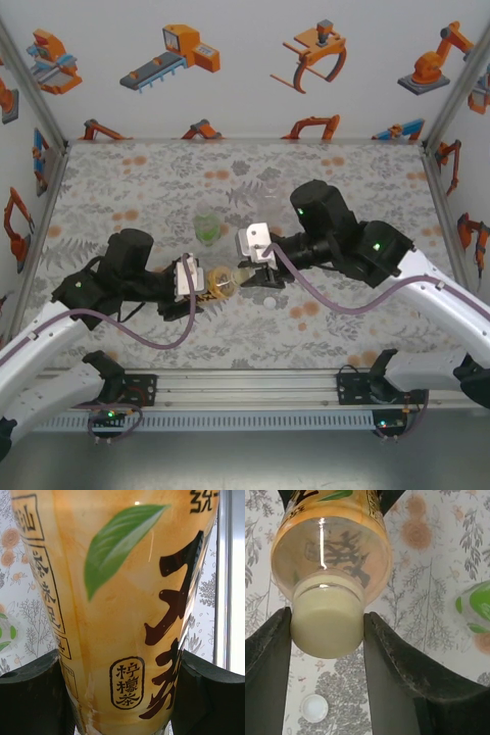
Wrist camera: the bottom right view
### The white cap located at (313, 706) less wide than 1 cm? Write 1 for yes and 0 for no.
0

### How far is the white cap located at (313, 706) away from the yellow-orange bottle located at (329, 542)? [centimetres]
31.0 cm

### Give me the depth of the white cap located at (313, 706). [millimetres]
418 mm

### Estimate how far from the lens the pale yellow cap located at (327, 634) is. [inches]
5.6 in

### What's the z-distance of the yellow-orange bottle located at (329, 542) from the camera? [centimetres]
15.9 cm

